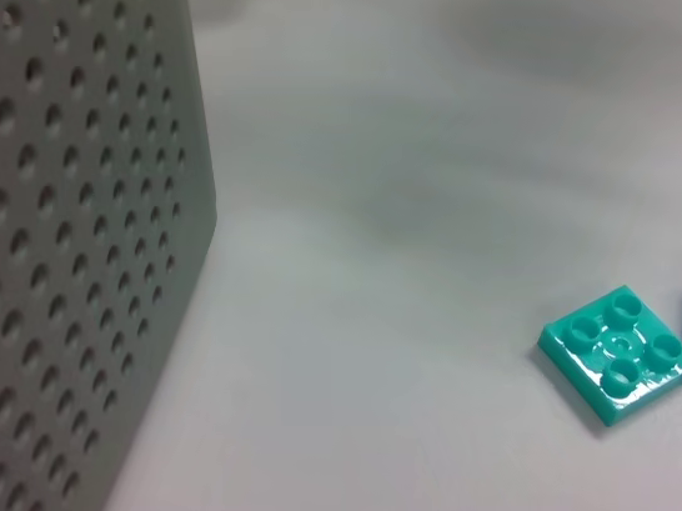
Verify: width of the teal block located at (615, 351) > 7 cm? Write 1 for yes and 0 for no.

0

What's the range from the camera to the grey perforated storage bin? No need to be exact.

15 cm.

